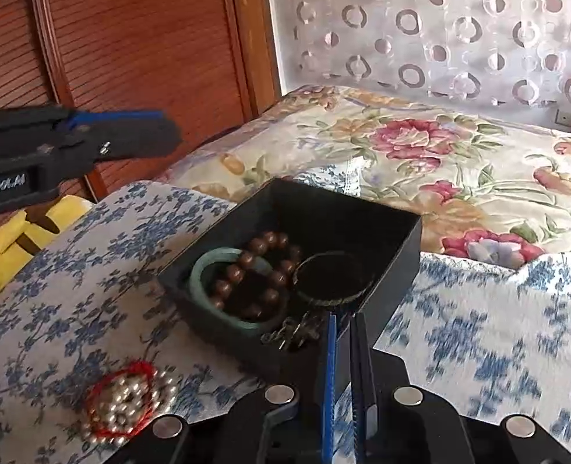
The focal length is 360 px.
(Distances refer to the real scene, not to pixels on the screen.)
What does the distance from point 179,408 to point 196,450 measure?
6.29 inches

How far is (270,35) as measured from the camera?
2105mm

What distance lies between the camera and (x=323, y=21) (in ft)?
6.252

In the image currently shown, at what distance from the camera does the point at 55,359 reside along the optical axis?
25.5 centimetres

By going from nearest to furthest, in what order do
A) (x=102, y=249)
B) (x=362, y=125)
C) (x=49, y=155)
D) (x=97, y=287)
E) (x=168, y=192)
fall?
(x=49, y=155), (x=97, y=287), (x=102, y=249), (x=168, y=192), (x=362, y=125)

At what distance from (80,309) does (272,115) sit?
110.1cm

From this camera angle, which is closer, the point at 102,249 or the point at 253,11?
the point at 102,249

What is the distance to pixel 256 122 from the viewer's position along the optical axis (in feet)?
4.058

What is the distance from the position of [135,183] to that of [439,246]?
544mm

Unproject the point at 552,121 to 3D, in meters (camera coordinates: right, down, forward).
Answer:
(1.418, -0.618, 1.480)

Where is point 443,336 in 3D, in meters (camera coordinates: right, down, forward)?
(0.100, 0.068, 0.208)

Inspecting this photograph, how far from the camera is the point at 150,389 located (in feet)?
0.682

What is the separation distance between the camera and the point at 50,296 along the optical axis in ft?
1.057

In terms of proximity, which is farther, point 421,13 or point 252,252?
point 421,13

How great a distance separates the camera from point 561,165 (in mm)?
806

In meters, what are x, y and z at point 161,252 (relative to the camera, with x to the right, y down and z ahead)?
(-0.123, 0.020, 0.338)

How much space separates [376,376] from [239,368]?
157 mm

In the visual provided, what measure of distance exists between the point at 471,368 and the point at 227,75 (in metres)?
1.301

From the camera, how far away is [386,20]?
1700 mm

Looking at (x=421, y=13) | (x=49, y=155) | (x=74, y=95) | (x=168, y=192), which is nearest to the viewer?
(x=49, y=155)

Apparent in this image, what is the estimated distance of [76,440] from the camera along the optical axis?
19.3 centimetres

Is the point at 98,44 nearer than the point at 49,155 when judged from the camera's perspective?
No

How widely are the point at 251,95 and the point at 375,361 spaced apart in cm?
143.2
